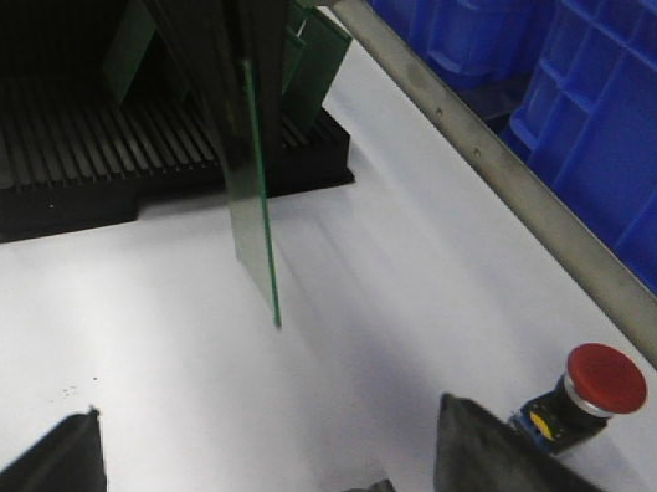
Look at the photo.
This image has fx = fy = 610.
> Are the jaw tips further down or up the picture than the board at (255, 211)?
down
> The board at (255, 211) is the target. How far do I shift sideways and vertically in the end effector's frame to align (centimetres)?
left by 0.5 cm and up by 2.5 cm
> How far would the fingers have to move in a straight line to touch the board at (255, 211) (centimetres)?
9.1 cm
